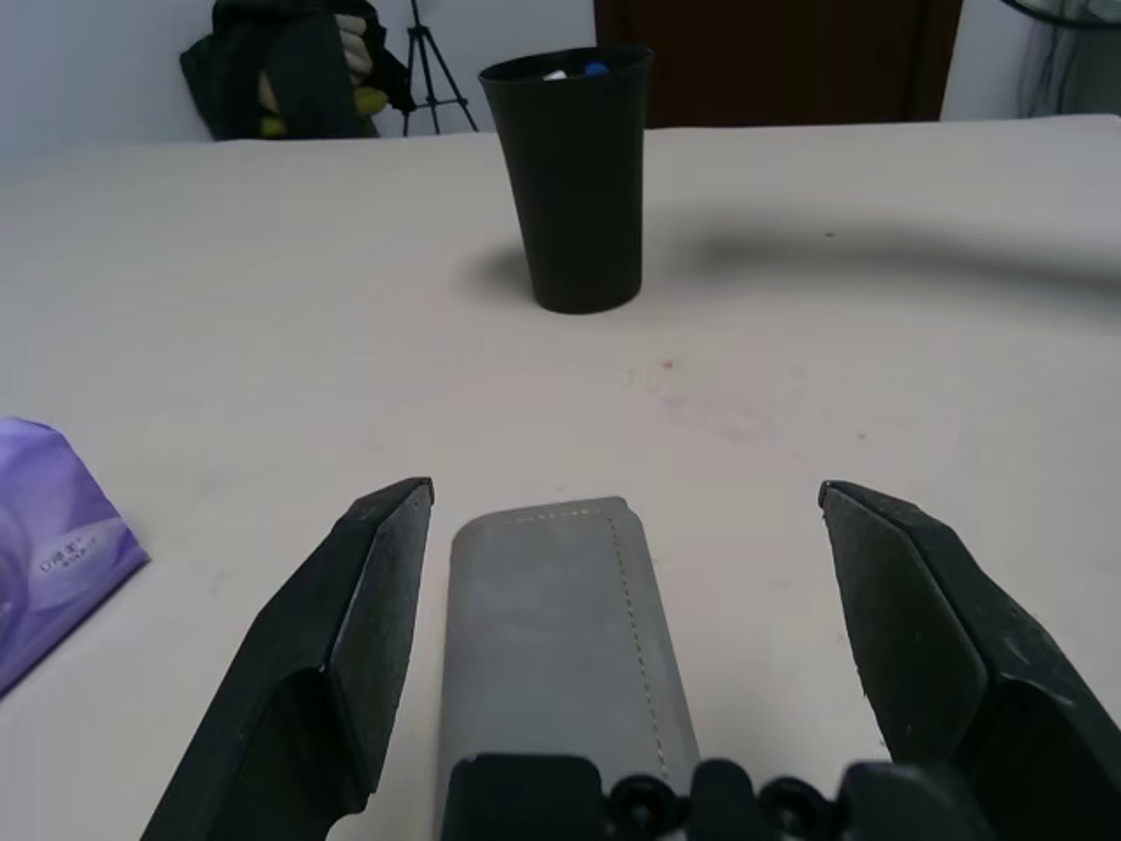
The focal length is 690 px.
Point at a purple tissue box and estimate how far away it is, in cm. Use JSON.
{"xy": [67, 547], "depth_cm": 22.0}
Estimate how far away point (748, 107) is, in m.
1.773
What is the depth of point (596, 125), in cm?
29.7
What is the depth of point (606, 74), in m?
0.284
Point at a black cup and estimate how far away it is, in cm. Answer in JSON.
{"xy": [570, 132], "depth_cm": 29.6}
